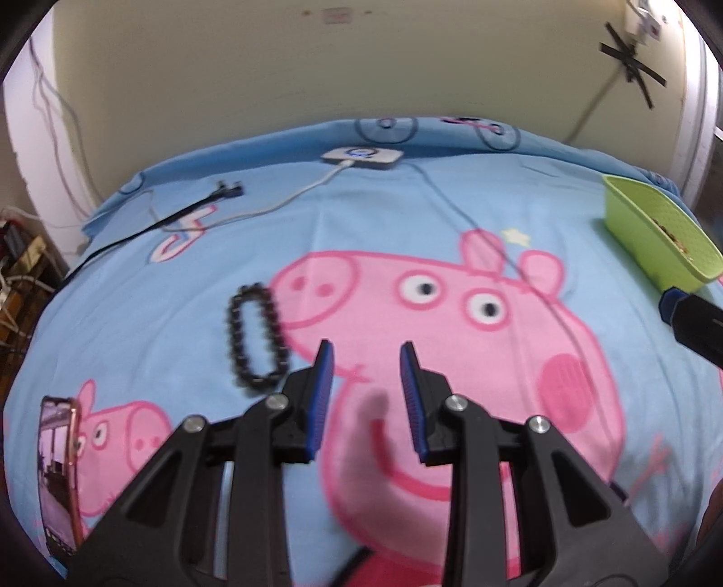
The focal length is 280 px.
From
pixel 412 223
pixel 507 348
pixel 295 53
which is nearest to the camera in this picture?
pixel 507 348

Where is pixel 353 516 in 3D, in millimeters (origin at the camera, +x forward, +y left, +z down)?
(91, 5, 100)

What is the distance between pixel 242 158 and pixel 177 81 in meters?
0.178

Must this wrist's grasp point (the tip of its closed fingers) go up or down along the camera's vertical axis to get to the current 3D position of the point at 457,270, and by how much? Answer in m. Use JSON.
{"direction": "up", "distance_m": 0.046}

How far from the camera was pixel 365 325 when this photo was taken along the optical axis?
0.533 ft

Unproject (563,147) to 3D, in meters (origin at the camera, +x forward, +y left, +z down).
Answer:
(0.304, -0.300, -0.210)

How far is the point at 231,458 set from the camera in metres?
0.065

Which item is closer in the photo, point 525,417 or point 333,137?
point 525,417

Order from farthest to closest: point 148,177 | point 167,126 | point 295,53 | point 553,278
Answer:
point 148,177, point 167,126, point 295,53, point 553,278

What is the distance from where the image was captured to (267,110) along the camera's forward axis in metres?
0.318

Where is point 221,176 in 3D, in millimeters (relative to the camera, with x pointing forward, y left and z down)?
(335, 203, -155)

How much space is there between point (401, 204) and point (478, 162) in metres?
0.152

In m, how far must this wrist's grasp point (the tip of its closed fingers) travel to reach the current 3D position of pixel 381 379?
0.017

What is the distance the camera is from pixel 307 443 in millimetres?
67

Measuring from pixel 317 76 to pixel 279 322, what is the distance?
324 millimetres

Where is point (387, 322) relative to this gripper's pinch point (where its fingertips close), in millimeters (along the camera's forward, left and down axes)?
(32, -14, -14)

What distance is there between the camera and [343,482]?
0.102 meters

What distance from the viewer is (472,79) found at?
286 millimetres

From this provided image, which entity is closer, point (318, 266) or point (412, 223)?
point (318, 266)

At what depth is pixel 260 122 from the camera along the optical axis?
1.079 feet

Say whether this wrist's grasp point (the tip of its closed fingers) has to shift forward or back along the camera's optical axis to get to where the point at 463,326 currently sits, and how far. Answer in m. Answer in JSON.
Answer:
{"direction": "forward", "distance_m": 0.026}

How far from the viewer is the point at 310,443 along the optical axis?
6.8 cm

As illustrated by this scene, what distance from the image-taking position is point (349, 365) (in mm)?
145

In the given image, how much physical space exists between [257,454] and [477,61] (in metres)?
0.444

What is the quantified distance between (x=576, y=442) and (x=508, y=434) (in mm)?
84

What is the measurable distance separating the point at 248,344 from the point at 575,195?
1.285 ft

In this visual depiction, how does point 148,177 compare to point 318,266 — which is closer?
point 318,266
